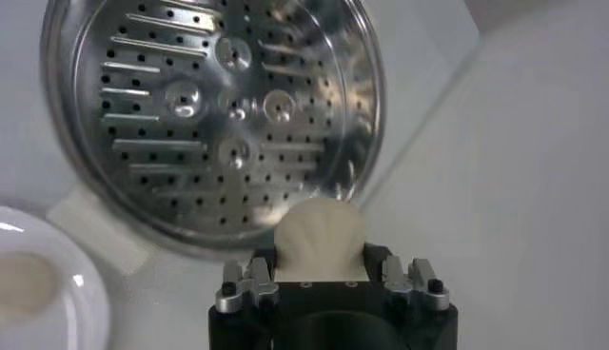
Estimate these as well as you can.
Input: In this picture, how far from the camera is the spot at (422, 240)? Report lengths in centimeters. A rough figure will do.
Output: 67
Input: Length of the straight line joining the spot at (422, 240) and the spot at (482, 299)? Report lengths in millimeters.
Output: 248
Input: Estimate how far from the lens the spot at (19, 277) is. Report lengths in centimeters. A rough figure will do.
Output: 37
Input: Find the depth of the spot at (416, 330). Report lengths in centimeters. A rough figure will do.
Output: 14
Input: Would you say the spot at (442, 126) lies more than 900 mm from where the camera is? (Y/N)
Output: N
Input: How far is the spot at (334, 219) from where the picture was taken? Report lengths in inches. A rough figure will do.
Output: 9
